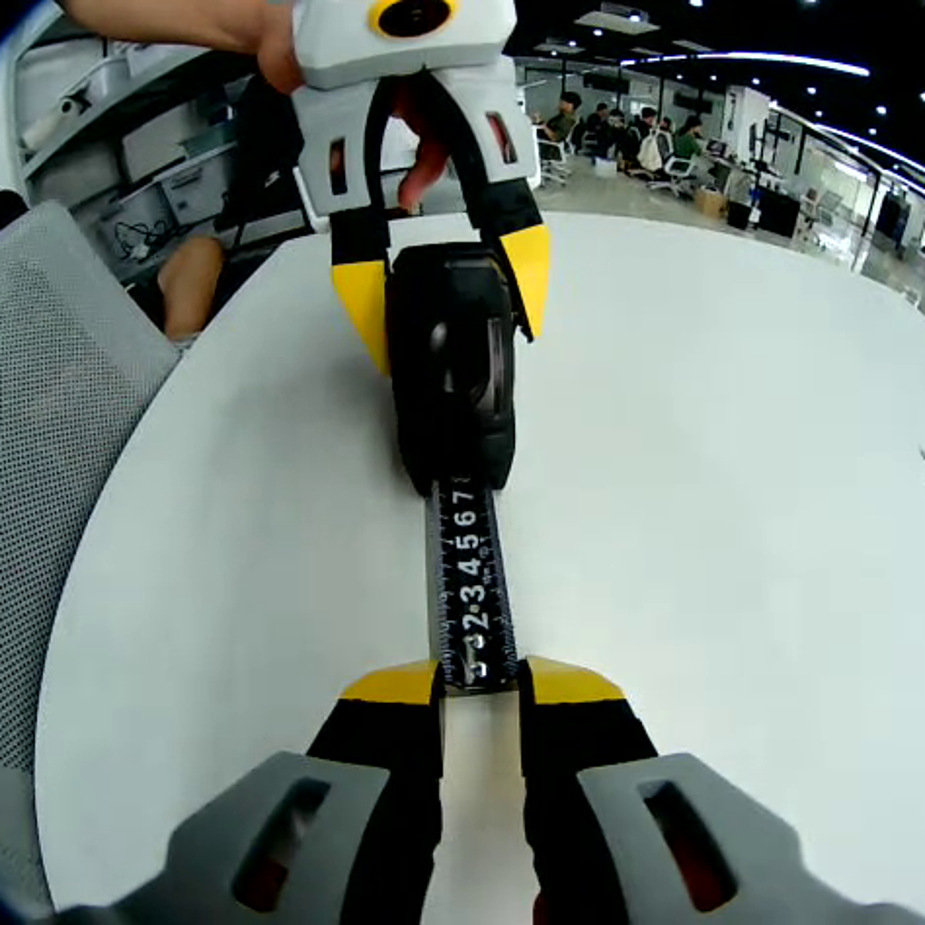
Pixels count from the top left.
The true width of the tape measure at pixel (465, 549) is 0.9in.
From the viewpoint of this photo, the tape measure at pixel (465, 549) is 5.5in away.
